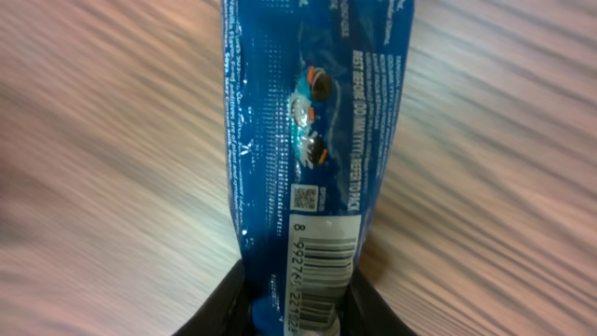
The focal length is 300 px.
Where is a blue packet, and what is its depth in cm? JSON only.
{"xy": [315, 50], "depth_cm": 6.2}
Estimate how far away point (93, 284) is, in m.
0.145
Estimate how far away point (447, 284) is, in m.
0.116
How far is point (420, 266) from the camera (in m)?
0.116
